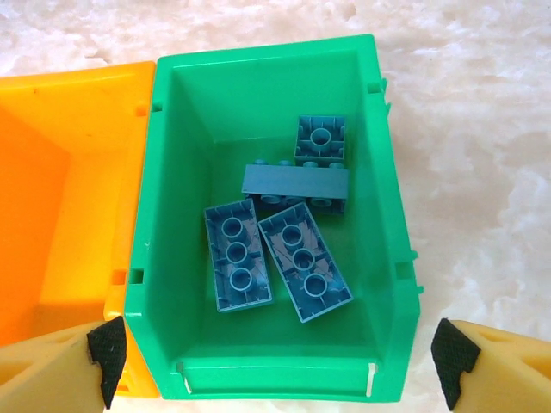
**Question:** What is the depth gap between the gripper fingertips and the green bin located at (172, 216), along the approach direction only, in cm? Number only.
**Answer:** 8.7

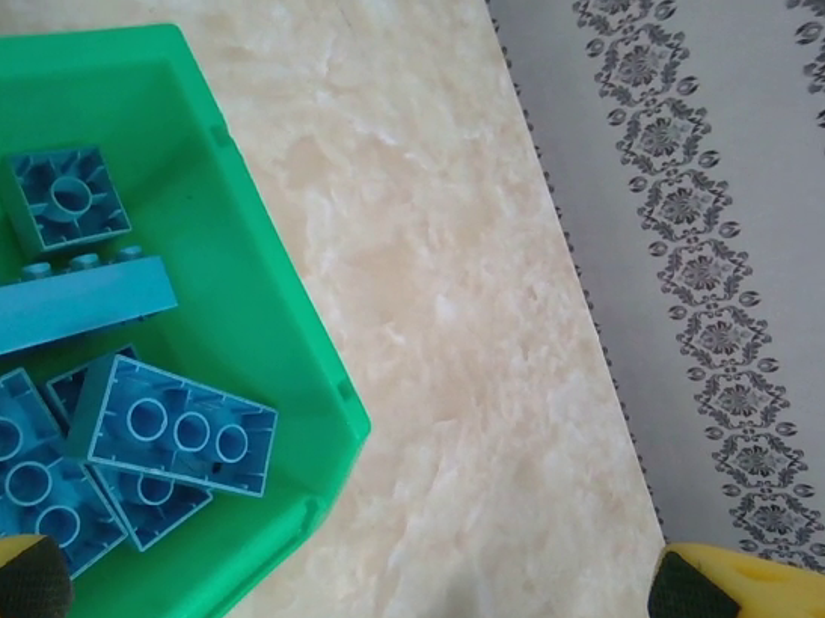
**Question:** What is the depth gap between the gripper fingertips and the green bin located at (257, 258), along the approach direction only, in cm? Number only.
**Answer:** 11.1

